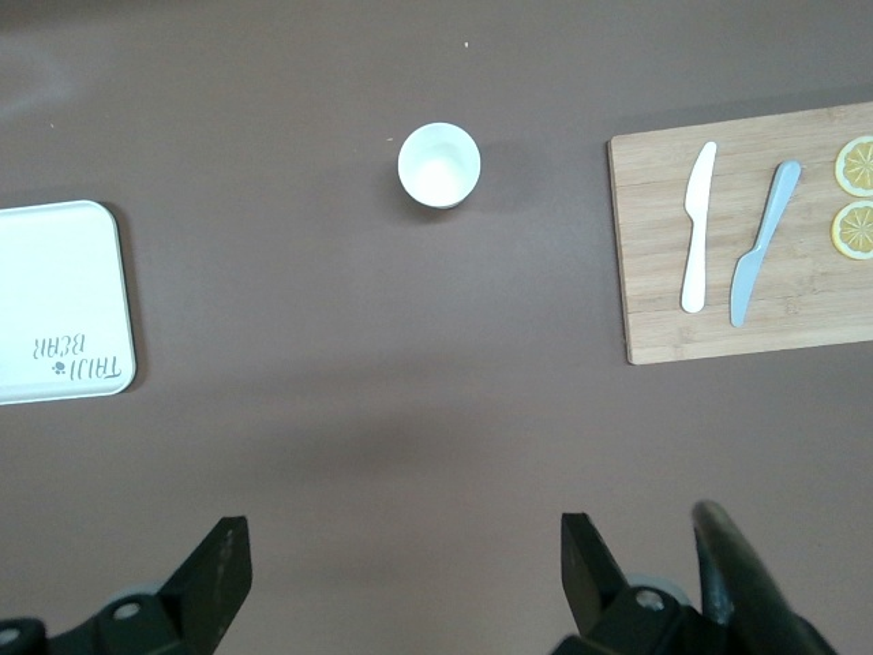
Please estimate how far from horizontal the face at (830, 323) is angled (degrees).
2
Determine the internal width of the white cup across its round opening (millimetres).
67
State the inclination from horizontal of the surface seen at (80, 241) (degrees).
1
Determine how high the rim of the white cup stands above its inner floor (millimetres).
73
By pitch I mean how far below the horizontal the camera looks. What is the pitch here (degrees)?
84
